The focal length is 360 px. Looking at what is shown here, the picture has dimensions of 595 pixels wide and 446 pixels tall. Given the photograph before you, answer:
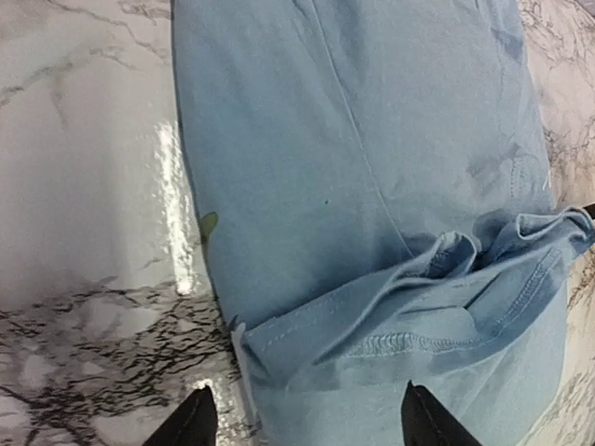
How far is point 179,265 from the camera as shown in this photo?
5.15 inches

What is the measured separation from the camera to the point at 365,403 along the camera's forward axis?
149 millimetres

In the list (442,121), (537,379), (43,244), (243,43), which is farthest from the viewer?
(537,379)

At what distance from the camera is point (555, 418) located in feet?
0.936

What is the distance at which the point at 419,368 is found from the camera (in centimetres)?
15.8

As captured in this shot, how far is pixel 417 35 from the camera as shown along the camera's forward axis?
188 mm

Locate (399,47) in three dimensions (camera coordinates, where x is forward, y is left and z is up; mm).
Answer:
(181, -56, 97)

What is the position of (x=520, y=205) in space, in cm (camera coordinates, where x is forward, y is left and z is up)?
(22.8, -16.0, 1.2)

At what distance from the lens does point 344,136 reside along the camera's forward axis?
0.534ft

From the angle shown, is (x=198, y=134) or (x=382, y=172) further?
(x=382, y=172)

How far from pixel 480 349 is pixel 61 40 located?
245 millimetres

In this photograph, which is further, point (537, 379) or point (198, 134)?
point (537, 379)

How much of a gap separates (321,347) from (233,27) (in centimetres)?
13.7

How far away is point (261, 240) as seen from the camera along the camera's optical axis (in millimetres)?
142

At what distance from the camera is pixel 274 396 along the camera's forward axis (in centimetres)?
13.3

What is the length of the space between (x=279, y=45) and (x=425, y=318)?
0.464 feet

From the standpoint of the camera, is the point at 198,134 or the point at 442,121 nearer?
the point at 198,134

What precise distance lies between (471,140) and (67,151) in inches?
8.48

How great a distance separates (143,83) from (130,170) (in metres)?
0.034

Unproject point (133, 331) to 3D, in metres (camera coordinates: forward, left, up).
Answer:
(0.122, 0.061, -0.040)

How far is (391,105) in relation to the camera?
17.6 cm

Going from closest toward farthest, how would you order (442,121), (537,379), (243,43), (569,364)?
(243,43) < (442,121) < (537,379) < (569,364)

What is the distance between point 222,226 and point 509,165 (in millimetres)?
203
